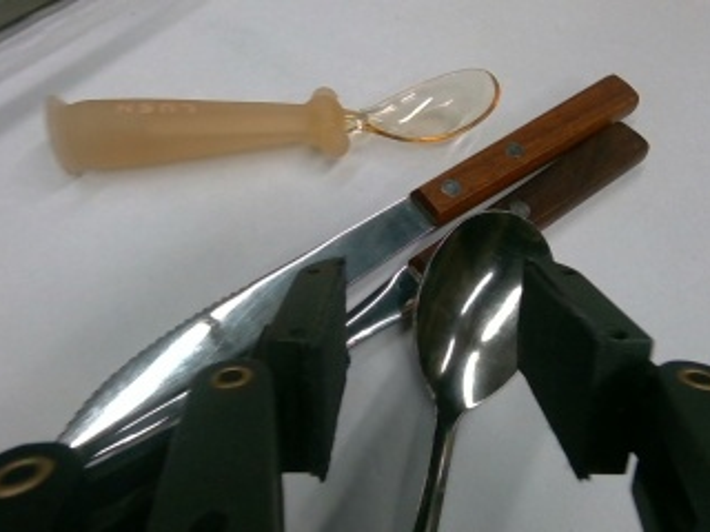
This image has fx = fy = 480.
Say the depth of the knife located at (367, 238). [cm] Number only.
13.7

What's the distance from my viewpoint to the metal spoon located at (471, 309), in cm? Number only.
10.5

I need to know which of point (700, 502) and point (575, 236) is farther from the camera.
point (575, 236)

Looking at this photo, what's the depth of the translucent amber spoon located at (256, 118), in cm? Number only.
14.4

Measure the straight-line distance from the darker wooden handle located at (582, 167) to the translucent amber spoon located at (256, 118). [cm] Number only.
10.3

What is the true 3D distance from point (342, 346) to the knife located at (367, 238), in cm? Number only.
5.0

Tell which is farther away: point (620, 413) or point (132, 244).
point (132, 244)

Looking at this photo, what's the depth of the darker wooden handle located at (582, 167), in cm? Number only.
15.0

